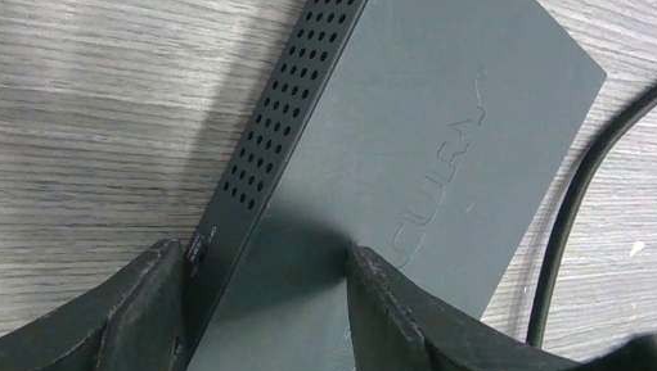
depth from camera for pixel x=373, y=125
[metres] About 0.143 meters
Is the gap between the camera and pixel x=7, y=48 smaller than 0.2 meters? (yes/no) Yes
How much distance separates the camera from pixel x=45, y=86 in metres? About 0.118 meters
Range to pixel x=302, y=238 in metres? About 0.141 meters
